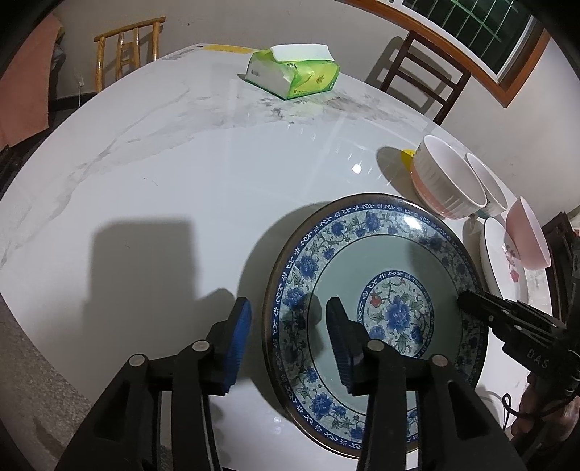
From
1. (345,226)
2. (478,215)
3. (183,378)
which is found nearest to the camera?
(183,378)

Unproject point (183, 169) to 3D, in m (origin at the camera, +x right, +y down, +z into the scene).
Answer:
(-0.098, -0.072, 0.182)

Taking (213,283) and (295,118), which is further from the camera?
(295,118)

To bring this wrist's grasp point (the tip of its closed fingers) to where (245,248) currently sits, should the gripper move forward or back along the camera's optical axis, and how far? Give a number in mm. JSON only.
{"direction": "forward", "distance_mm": 31}

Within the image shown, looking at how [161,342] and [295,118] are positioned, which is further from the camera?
[295,118]

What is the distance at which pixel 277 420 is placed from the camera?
11.2 centimetres

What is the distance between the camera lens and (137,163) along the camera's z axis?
174 mm

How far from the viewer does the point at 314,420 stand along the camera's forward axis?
0.315ft

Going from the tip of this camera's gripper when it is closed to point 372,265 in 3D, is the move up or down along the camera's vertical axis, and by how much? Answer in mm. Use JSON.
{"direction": "up", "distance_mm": 21}

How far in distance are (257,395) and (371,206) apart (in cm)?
15.7

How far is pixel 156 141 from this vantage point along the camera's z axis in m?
0.192

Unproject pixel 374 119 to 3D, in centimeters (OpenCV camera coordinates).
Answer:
(14.9, -22.3, 32.5)

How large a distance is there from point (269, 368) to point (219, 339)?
3.7cm

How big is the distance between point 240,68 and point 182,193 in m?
0.333

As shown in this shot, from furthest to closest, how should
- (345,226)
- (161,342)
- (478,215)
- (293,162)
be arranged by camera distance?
1. (478,215)
2. (293,162)
3. (345,226)
4. (161,342)

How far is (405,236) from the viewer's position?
0.551ft

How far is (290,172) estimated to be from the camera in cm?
20.8

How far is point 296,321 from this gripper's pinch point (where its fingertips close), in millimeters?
12

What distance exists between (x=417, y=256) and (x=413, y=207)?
0.042 meters

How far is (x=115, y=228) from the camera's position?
0.465 feet

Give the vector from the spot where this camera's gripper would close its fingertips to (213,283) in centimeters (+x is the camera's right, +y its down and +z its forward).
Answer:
(-5.1, -0.9, 1.4)

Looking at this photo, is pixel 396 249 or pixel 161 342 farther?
pixel 396 249

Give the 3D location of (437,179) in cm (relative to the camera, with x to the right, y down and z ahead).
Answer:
(15.7, -7.1, 19.1)

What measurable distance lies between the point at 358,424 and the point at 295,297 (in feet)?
0.312

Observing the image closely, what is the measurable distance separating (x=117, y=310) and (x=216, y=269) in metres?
0.081

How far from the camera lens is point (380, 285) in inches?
6.01

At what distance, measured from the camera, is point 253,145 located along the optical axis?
21.5 cm
